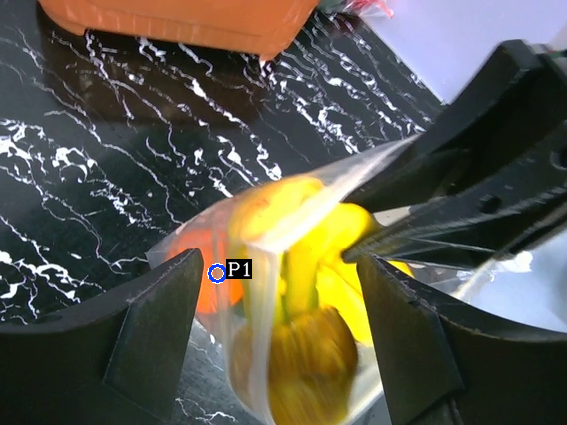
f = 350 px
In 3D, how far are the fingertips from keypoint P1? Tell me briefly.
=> Something like 3.8 cm.
